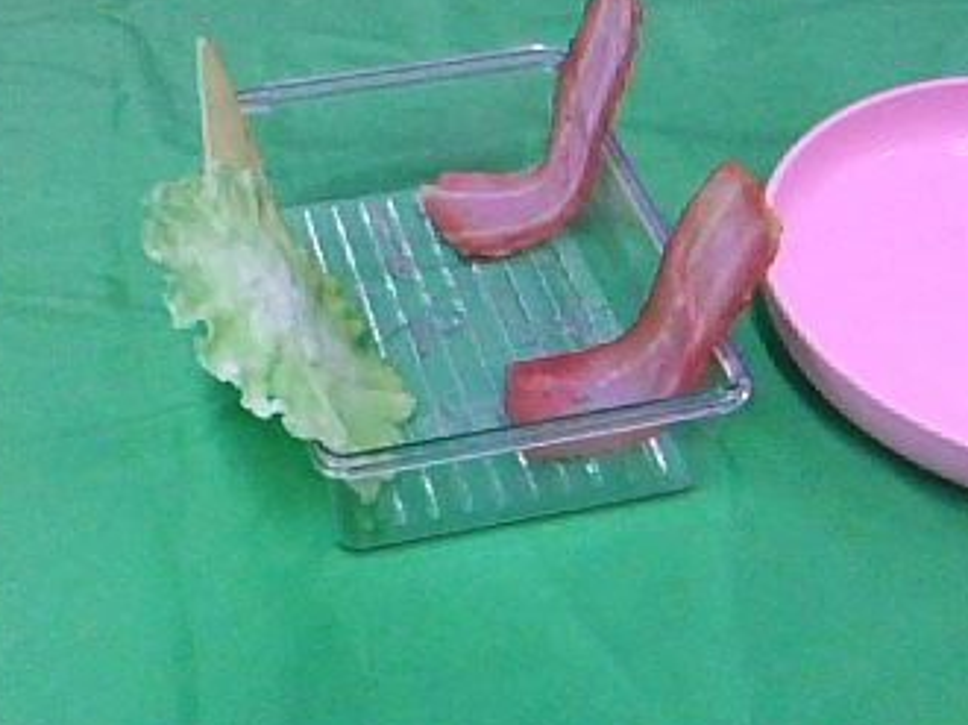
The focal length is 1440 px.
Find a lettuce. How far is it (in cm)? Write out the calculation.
Position in the image: (283, 333)
Edge pixels: (179, 179), (353, 451)
Size in the image = √((353 − 179)² + (451 − 179)²) = 323 px
Real size ≈ 9.7 cm
Depth = focal length × real size ÷ size in the image = 1440 × 9.7 ÷ 323 = 43.2 cm
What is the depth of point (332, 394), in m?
0.444
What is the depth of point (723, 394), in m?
0.430
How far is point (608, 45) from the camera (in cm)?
50.2
